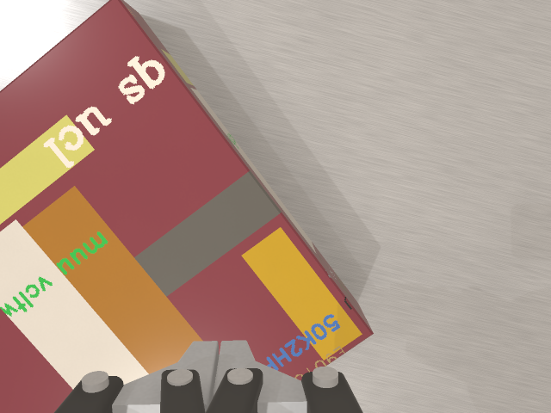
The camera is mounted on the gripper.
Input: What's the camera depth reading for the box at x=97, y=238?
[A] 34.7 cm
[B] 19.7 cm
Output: [B]
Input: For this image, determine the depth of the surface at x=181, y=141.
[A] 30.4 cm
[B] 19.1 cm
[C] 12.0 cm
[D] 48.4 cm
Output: [B]
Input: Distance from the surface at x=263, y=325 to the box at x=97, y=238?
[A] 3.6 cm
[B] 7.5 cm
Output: [B]
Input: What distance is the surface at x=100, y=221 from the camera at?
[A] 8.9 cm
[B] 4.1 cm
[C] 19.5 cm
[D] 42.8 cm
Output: [C]
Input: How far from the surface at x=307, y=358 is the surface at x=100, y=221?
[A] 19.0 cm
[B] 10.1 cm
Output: [B]
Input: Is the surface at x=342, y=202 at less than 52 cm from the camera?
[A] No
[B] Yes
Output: [B]
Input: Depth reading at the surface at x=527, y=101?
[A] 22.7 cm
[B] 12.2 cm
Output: [A]
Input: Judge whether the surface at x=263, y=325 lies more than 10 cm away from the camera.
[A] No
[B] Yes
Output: [B]
